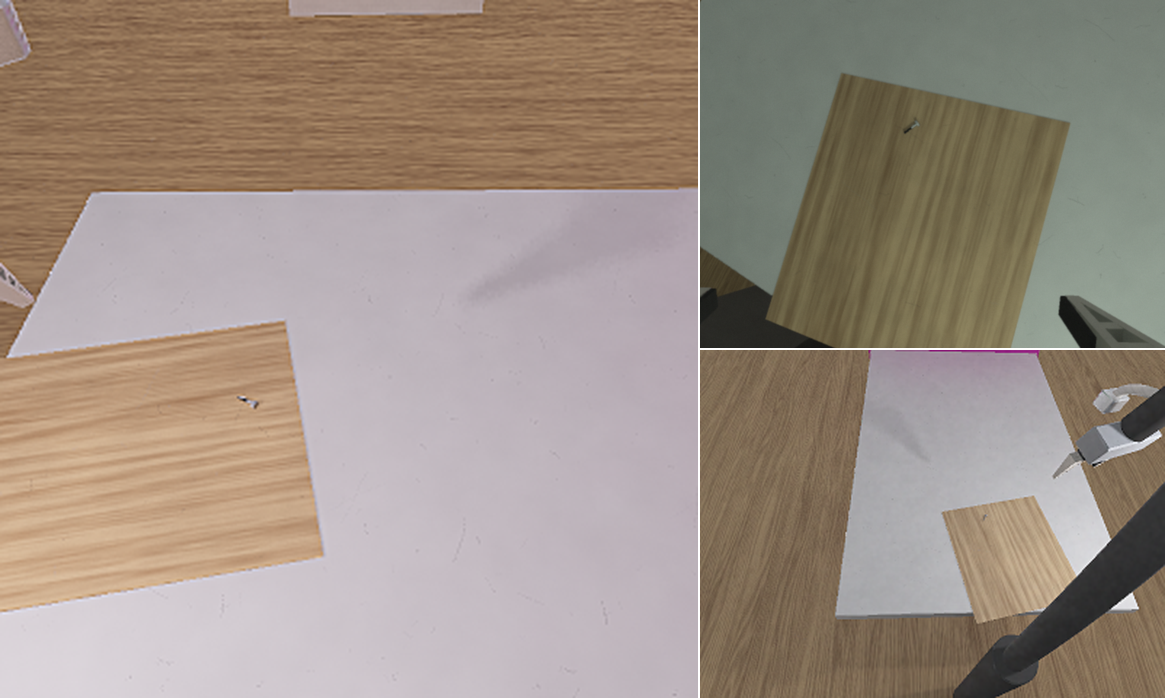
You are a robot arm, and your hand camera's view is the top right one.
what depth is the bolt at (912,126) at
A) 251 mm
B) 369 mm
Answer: B
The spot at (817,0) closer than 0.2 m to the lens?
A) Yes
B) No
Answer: B
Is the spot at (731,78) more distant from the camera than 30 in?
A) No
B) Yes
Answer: A
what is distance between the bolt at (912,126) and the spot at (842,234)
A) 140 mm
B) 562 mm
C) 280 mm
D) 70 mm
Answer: A
